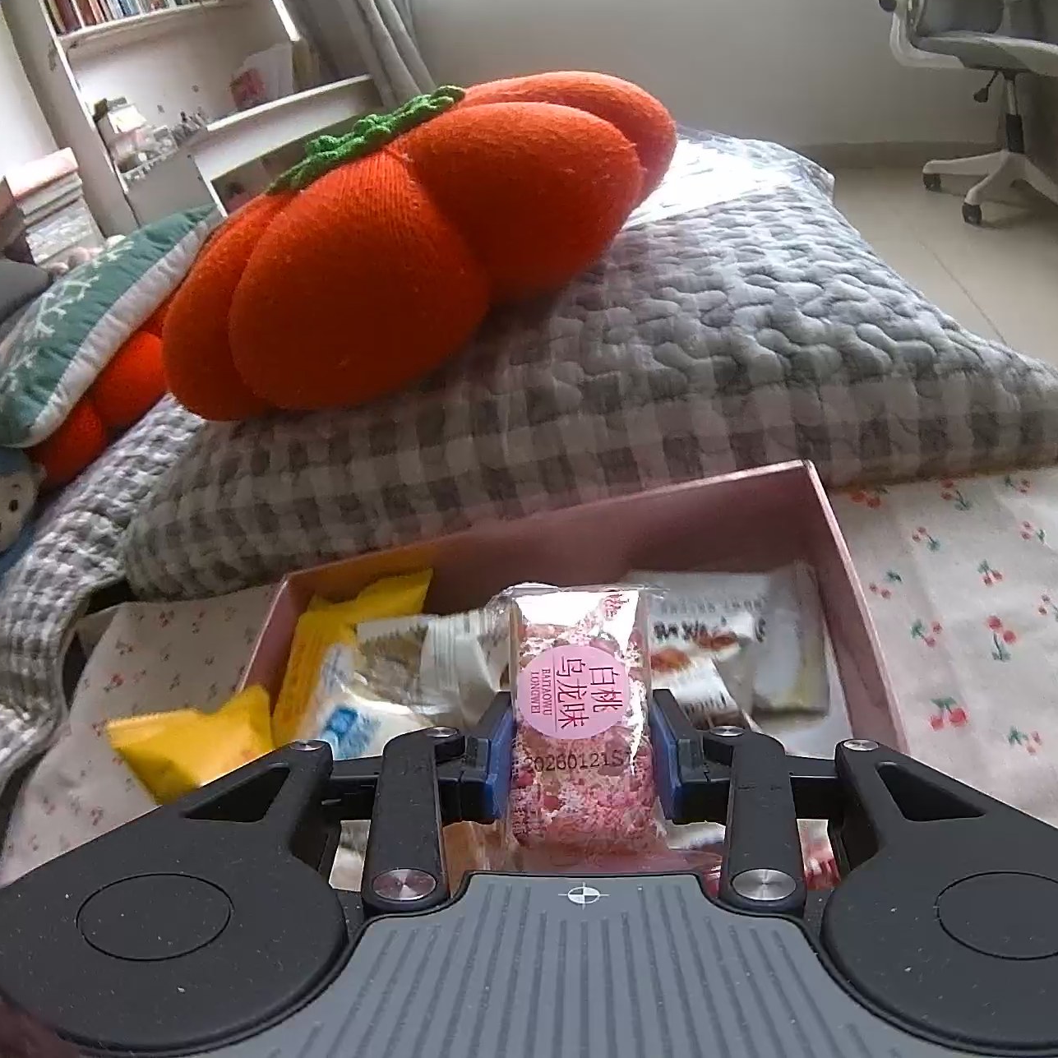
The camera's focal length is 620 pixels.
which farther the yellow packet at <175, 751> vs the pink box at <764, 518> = pink box
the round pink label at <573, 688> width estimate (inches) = 0.9
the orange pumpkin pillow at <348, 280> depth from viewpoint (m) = 0.245
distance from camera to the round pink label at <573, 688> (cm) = 13.1
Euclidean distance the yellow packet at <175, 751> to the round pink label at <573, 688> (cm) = 15.7
